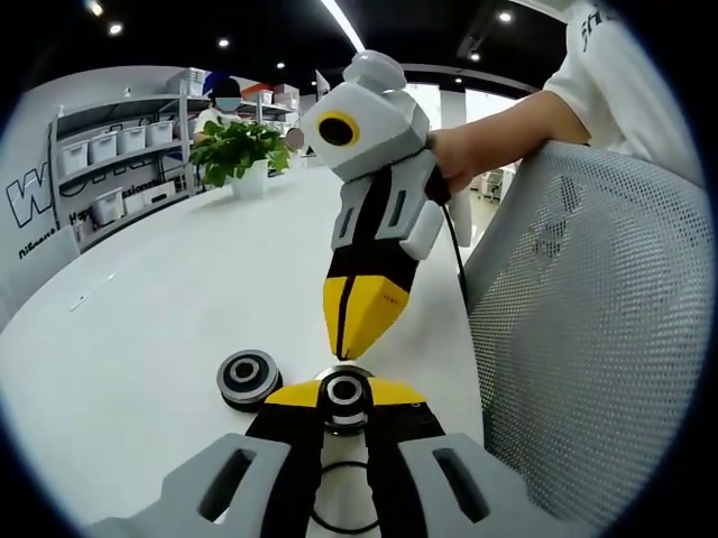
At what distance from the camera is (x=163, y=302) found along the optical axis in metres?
0.221

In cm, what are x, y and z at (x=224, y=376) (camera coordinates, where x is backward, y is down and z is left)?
(-12.4, 6.5, 8.2)

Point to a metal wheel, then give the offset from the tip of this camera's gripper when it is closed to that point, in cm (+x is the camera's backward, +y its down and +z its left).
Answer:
(346, 392), offset (-0.2, 0.6, 0.8)

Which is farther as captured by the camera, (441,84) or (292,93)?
(441,84)

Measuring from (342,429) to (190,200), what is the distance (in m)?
1.239

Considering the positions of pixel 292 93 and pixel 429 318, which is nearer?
pixel 429 318

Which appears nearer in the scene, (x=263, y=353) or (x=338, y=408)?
(x=338, y=408)

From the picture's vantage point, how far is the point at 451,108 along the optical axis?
4136 millimetres

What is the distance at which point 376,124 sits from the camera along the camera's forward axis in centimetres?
11.9

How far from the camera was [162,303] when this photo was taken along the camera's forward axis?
21.8cm

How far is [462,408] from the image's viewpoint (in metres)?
0.121

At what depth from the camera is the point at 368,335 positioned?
12.3 centimetres

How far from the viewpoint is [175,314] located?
0.203 meters

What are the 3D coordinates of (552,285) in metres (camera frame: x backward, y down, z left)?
(-0.136, 0.009, -0.153)

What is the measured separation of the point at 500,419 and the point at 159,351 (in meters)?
0.287

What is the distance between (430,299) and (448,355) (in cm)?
7.1

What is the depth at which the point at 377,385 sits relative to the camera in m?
0.102

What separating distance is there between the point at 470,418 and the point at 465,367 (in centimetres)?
4.3
